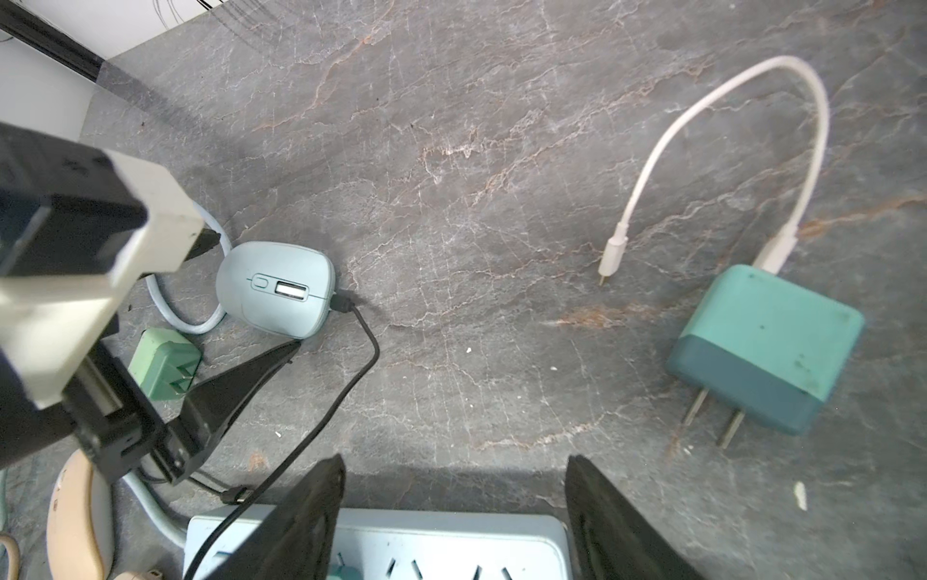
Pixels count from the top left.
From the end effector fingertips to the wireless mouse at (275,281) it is 6.8 in.
